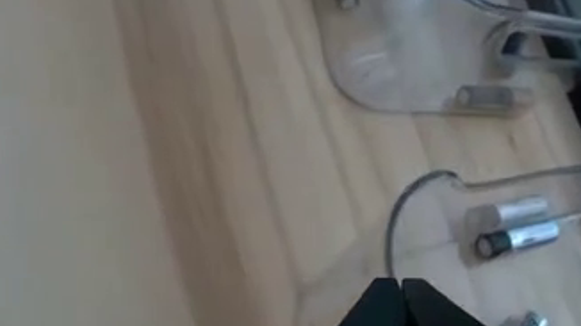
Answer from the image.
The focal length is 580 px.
Tell me the distance from the viewpoint to the point at (54,70). It's 261 millimeters away.
What distance is there between the point at (205,307) and the point at (391,116)? 144 millimeters
What distance separates the point at (205,307) from the camera? Its depth is about 243 millimeters.
Depth of the point at (572,125) from the viewer? It's 366 millimeters away.
How far does the point at (391,116) lie from the point of view of this shot? The depth is 316 millimeters.
